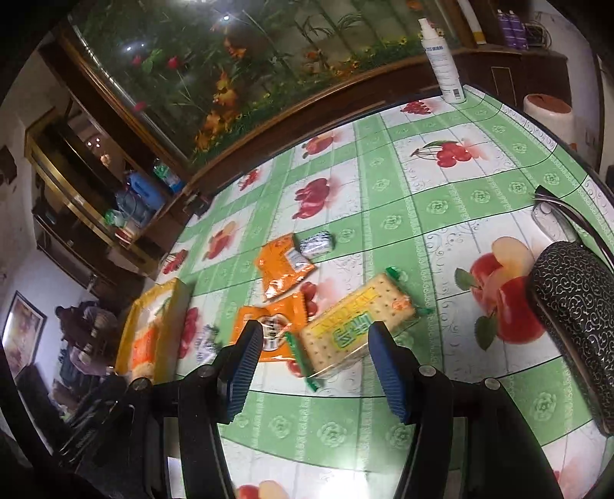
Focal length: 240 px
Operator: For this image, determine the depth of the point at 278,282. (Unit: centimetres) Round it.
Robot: That's 25 centimetres.
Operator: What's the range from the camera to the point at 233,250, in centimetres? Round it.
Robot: Roughly 37 centimetres.
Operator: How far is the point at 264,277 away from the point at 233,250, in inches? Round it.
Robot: Roughly 5 inches.
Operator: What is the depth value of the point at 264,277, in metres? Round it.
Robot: It's 0.27 metres away.
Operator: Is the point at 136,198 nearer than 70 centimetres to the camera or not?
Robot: nope
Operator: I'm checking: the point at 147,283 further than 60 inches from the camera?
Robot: yep
